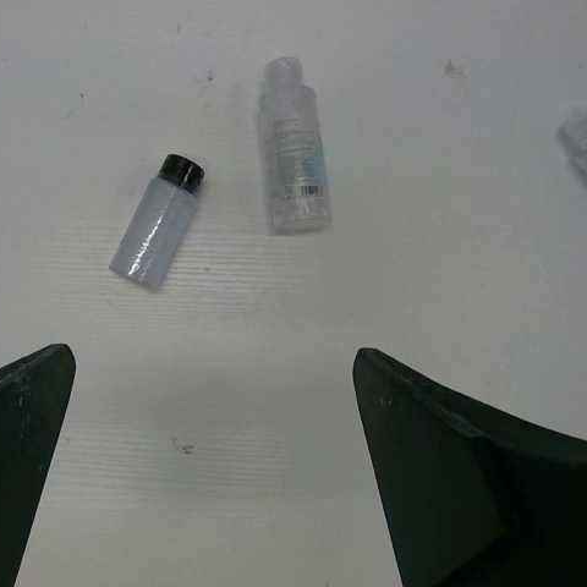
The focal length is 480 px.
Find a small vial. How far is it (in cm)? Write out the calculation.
Location: (153, 237)
Edges: (132, 280), (189, 161)
Size in pixels = √((189 − 132)² + (280 − 161)²) = 132 px
Actual size ≈ 8.9 cm
Distance = focal length × actual size ÷ size in pixels = 480 × 8.9 ÷ 132 = 32.4 cm
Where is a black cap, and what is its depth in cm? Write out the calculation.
Location: (177, 170)
Edges: (164, 164), (199, 181)
Size in pixels = √((199 − 164)² + (181 − 164)²) = 39 px
Actual size ≈ 2.6 cm
Distance = focal length × actual size ÷ size in pixels = 480 × 2.6 ÷ 39 = 32.0 cm
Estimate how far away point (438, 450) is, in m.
0.091
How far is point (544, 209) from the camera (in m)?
0.371
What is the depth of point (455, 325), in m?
0.360
